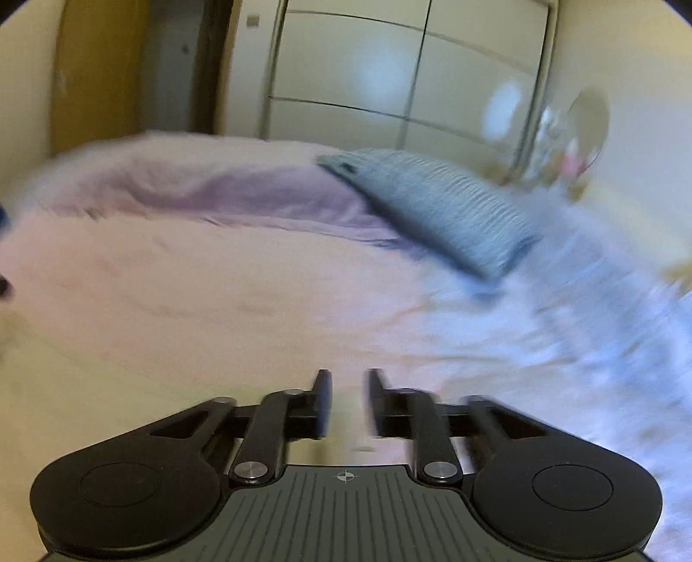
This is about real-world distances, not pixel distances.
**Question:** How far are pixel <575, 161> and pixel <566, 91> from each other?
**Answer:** 22.2 inches.

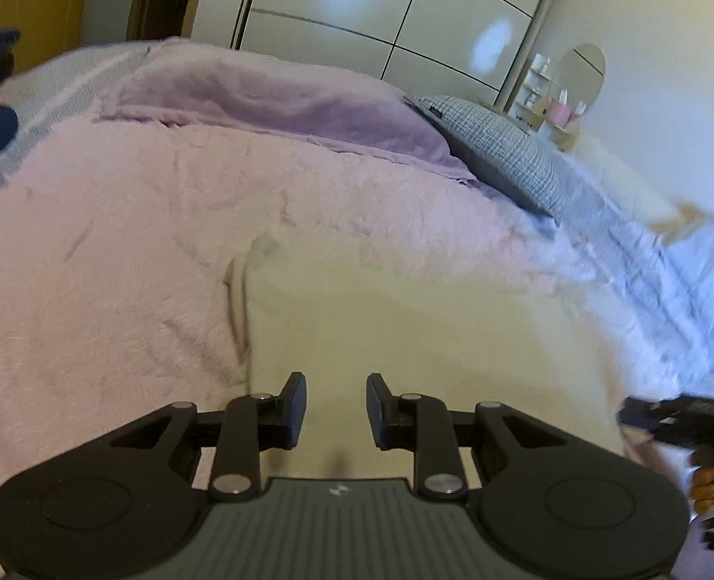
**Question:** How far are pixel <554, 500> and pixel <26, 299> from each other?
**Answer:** 11.6 inches.

